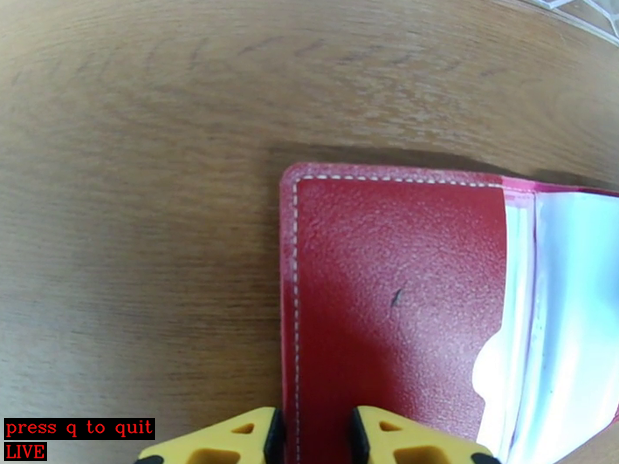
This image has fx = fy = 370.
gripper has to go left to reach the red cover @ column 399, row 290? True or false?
false
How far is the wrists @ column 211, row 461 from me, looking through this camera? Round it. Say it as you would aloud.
seven centimetres
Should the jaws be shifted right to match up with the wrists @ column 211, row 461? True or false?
false
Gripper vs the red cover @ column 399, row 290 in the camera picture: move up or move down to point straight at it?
up
